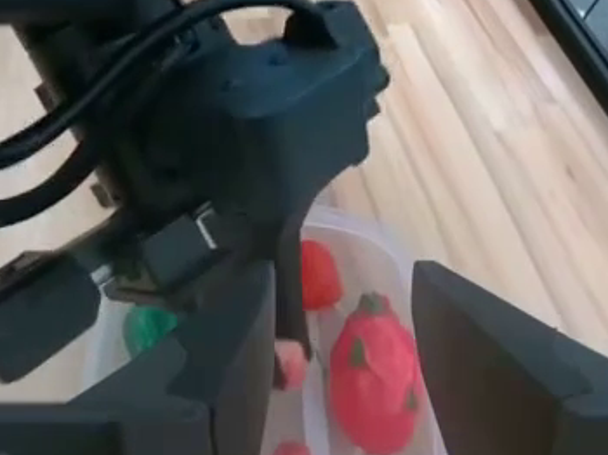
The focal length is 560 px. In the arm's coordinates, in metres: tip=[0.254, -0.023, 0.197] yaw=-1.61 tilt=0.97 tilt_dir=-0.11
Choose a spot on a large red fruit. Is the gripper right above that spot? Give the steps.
Large red fruit: pixel (377, 389)
Spot straight below the gripper: (279, 451)
Gap right in the picture ≈ 0.044 m
Gap up in the picture ≈ 0.024 m
Picture right, in the arm's axes = (cos(yaw), sin(yaw)) = (cos(-1.61), sin(-1.61)) = (-0.039, -0.999)
Picture up, in the arm's axes = (-sin(yaw), cos(yaw)) = (0.999, -0.039)
Move = gap right × picture right + gap up × picture up = 0.044 × (-0.039, -0.999) + 0.024 × (0.999, -0.039) = (0.022, -0.045) m
New position = tip + move = (0.254, -0.023) + (0.022, -0.045) = (0.276, -0.068) m
Length of the move = √(0.022² + (-0.045)²) = 0.050 m
Lined up (within 0.02 m)? 0.050 ≥ 0.02, so no
